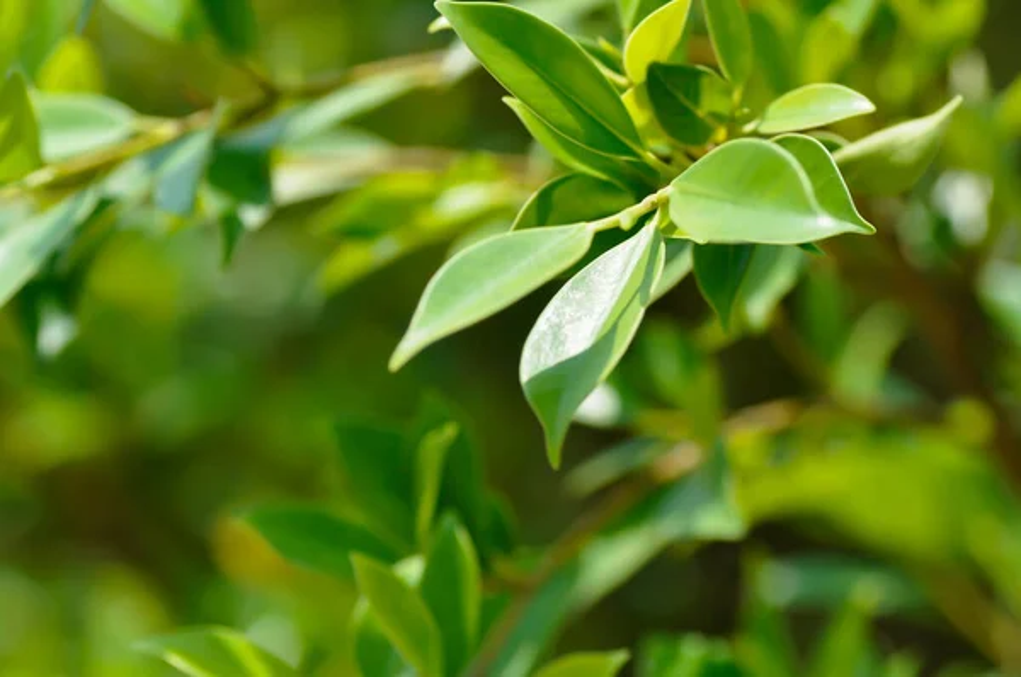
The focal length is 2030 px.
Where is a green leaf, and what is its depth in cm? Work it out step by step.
Pixel: (587, 332)
Edges: (547, 451), (650, 225)
Size in pixels = √((650 − 547)² + (451 − 225)²) = 248 px
Physical size ≈ 6.0 cm
Distance = focal length × physical size ÷ size in pixels = 2030 × 6.0 ÷ 248 = 49.1 cm
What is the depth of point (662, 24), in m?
0.535
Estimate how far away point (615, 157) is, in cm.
53.8
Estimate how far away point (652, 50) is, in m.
0.547
